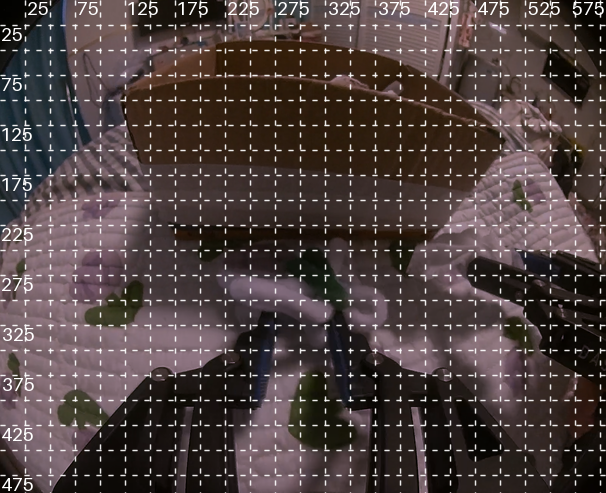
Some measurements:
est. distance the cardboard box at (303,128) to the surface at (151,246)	131 millimeters.
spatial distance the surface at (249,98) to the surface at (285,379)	129 millimeters.
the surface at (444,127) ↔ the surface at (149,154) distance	144 millimeters.
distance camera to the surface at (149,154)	88 millimeters.
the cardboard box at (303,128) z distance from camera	87 millimeters.
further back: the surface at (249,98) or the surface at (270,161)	The surface at (270,161).
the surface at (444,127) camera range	85 millimeters.
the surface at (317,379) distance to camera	110 millimeters.
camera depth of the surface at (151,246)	143 millimeters.
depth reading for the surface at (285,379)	108 millimeters.
